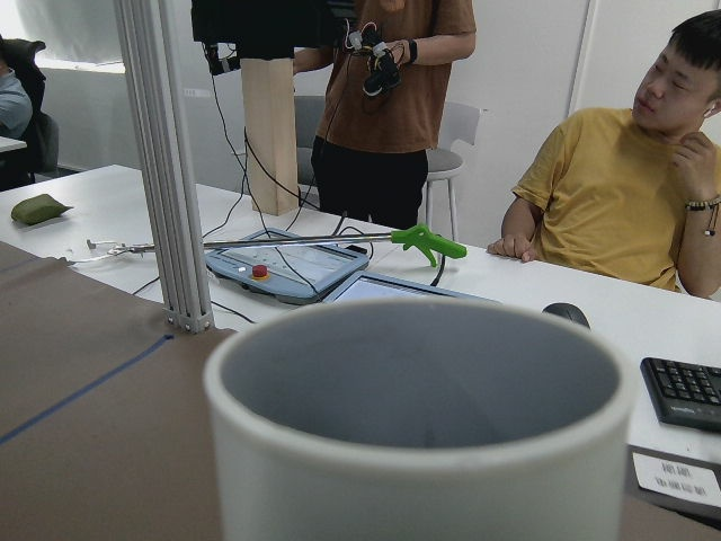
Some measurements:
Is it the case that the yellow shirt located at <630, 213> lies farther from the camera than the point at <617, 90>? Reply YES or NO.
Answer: NO
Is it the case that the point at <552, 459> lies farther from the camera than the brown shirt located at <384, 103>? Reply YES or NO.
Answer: NO
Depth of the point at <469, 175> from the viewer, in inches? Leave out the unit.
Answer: 96.6
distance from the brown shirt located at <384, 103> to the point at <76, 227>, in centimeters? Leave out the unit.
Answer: 91.6
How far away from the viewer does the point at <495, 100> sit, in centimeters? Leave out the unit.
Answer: 227.1
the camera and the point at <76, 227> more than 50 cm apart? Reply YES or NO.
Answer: YES
